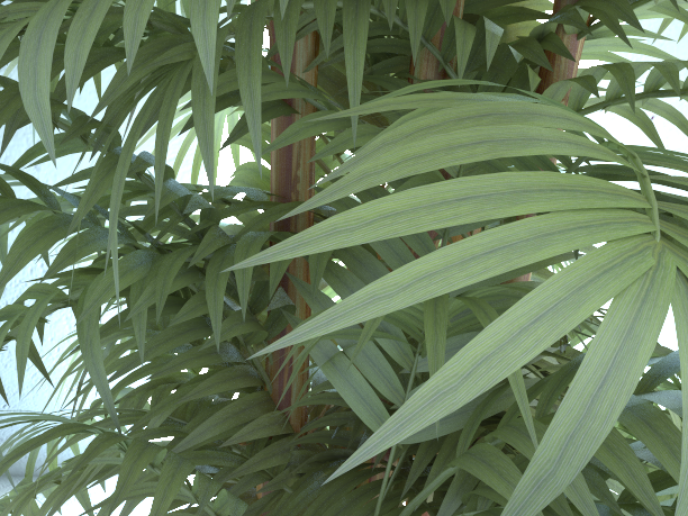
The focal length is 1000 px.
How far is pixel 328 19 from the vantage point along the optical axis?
447 millimetres

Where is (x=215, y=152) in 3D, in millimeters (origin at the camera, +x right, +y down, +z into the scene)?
(-128, -106, 996)

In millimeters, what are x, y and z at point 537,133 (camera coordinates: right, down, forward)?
(50, -32, 252)

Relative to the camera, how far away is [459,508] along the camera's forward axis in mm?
532

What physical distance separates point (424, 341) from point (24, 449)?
0.20 meters

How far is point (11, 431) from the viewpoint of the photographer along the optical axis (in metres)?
2.35

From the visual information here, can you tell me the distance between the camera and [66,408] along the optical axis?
232 centimetres

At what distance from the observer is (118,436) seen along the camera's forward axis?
470 millimetres

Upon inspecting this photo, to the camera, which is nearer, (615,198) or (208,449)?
(615,198)

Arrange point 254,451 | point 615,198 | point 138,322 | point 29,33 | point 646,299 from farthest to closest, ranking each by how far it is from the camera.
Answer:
point 254,451, point 138,322, point 29,33, point 615,198, point 646,299

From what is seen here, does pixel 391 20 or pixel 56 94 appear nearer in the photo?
pixel 391 20

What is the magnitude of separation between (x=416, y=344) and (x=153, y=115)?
200 mm

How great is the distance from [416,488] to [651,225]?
0.37 m

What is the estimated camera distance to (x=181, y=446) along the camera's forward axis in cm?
59

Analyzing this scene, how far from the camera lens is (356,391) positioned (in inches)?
21.0

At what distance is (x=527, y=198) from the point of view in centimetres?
22

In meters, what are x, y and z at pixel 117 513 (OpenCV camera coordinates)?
(-0.52, 0.58, 2.36)

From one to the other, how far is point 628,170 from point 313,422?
29 centimetres

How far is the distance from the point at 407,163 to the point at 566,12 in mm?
319

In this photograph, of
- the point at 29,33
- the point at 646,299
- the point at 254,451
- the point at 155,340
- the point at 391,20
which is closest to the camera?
the point at 646,299

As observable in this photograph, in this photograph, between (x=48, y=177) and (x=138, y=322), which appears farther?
(x=48, y=177)

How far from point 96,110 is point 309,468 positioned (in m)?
0.28

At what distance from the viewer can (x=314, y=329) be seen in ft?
0.66
